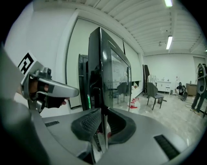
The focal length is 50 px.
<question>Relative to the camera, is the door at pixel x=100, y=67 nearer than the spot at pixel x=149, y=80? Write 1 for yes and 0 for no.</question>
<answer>1</answer>
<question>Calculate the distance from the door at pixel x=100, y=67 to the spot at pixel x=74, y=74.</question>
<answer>0.80 m.</answer>
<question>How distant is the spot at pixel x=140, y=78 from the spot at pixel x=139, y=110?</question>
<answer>2.30 m.</answer>
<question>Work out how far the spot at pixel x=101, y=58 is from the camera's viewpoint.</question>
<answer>0.09 m.</answer>
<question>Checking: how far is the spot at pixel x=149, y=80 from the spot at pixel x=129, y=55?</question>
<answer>1.79 m.</answer>
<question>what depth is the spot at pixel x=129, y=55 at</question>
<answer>1.83 m.</answer>
